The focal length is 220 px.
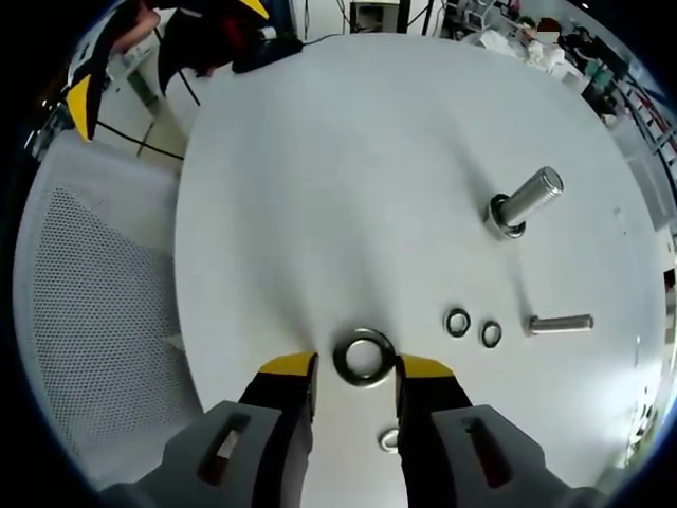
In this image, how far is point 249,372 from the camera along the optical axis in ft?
0.39

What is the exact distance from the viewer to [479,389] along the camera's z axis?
0.11m

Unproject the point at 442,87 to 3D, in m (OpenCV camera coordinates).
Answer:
(0.115, -0.205, 0.192)

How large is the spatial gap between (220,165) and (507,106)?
13.82 inches

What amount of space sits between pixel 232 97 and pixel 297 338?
10.85 inches

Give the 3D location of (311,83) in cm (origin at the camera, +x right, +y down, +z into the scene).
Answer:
(-3.9, -19.7, 19.3)

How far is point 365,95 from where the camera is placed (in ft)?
0.60

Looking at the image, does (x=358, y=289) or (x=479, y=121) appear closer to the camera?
(x=358, y=289)

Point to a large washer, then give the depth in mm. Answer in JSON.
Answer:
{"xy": [365, 357], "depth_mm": 122}

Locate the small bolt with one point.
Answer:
(561,323)

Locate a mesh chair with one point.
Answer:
(95, 316)

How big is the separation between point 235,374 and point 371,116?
0.23 m

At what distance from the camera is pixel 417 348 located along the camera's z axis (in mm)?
122

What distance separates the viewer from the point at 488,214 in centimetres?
14.4

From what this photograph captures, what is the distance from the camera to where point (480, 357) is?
0.388ft

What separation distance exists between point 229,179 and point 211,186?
18mm

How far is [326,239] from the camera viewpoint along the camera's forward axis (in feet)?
0.47

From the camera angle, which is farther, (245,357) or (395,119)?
(395,119)

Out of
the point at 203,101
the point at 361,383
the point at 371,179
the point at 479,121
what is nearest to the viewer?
the point at 361,383

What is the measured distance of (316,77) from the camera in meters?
0.20
